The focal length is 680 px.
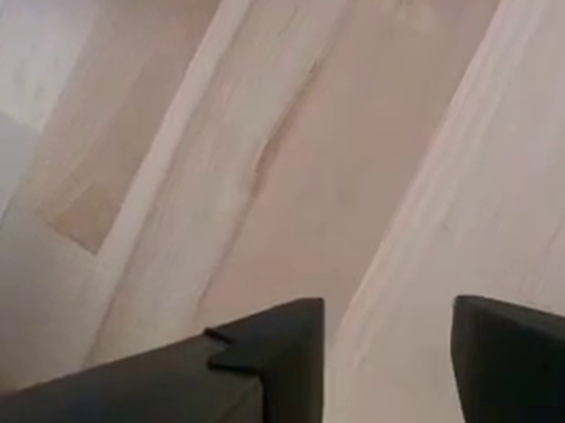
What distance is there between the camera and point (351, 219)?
22.3cm

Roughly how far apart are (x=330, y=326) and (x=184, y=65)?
11.3cm

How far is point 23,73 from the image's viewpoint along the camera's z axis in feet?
0.935

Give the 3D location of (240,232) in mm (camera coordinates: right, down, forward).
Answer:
(-14, 7, 236)

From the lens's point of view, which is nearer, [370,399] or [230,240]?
[370,399]

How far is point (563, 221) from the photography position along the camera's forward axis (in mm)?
198

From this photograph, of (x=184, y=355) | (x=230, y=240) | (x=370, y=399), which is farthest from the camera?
(x=230, y=240)

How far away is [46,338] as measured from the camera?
25.7 centimetres

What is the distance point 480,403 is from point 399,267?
0.122 metres

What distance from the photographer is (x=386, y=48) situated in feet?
0.749

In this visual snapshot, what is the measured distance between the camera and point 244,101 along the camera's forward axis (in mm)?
245

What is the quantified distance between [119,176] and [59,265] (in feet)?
0.136

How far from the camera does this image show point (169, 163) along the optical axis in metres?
0.251

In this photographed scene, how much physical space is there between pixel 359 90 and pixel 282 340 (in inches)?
6.53

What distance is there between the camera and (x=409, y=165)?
0.218 meters

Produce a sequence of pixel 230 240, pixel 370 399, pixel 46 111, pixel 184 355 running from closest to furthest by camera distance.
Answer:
pixel 184 355, pixel 370 399, pixel 230 240, pixel 46 111

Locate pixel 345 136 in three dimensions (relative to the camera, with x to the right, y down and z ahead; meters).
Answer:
(0.022, -0.025, 0.228)

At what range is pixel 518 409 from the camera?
3.23 inches

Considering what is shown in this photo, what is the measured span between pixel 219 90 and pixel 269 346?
0.188m

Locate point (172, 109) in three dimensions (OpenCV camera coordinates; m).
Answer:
(-0.041, -0.038, 0.255)

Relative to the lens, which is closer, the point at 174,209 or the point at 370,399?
the point at 370,399

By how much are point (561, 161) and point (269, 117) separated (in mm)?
99
